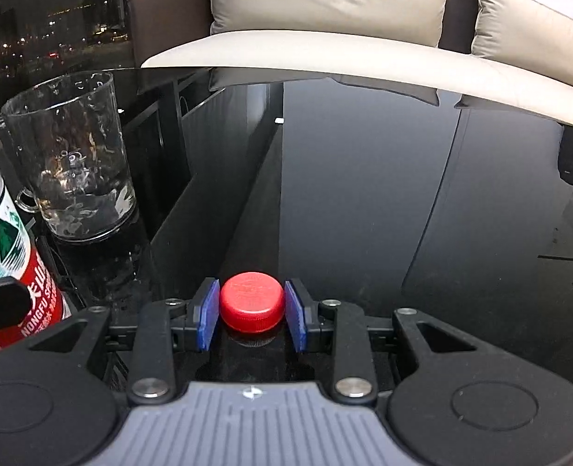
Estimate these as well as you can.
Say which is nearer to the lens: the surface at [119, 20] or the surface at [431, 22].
Of the surface at [119, 20] and the surface at [431, 22], nearest the camera position is the surface at [431, 22].
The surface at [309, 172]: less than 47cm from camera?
yes
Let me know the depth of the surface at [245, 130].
Measured from the camera, the surface at [245, 130] is 36.5cm away.
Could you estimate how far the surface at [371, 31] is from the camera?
The distance from the camera to the surface at [371, 31] is 117.0cm.
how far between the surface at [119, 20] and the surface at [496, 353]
The vector from the surface at [119, 20] to the surface at [496, 353] has a length of 245.4cm.
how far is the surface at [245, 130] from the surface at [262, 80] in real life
Going straight from the surface at [262, 80] to the surface at [245, 130] covers 19.7cm.
